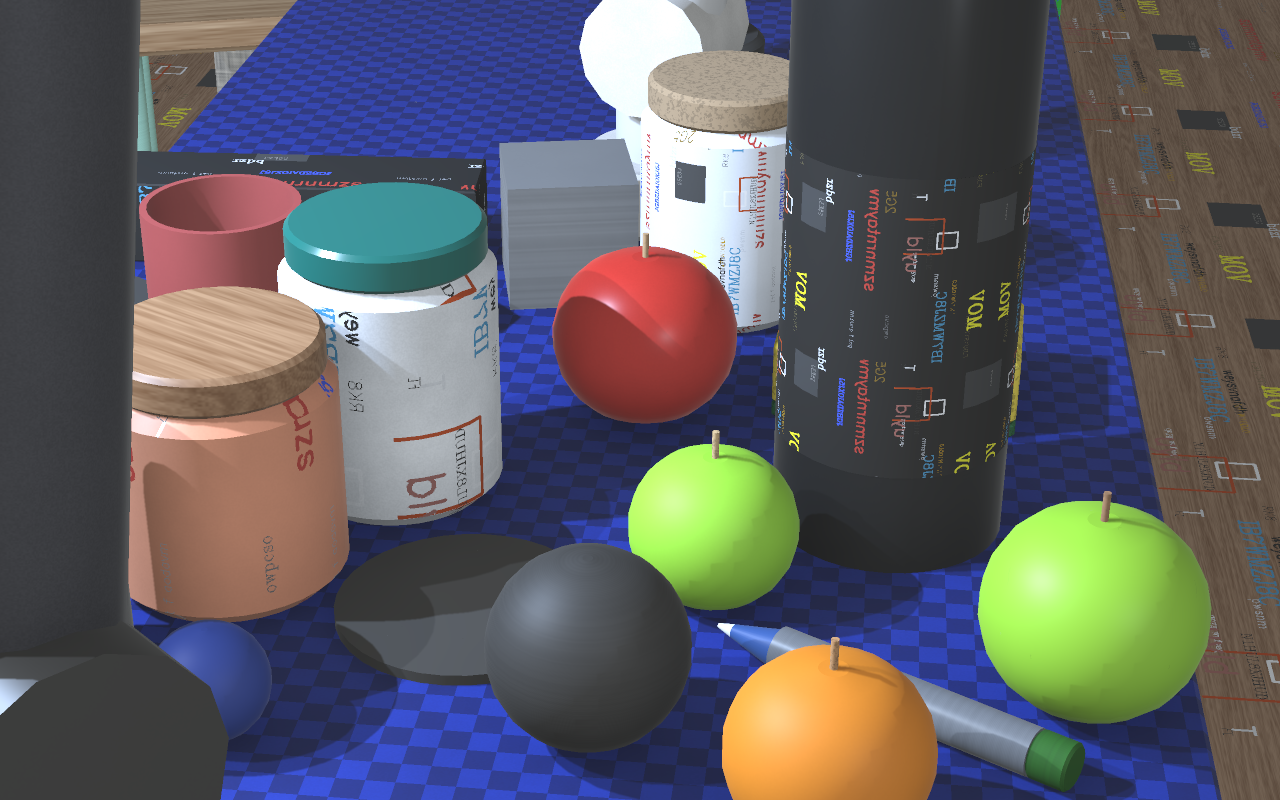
The estimated distance from the coaster near (429, 605) to point (1027, 638) is 21 cm.
In terms of distance to the camera, between the ball near (588, 647) and the coaster near (429, 605) the larger belongs to the coaster.
Relative to the camera, point (582, 134) sits at a depth of 121 cm.
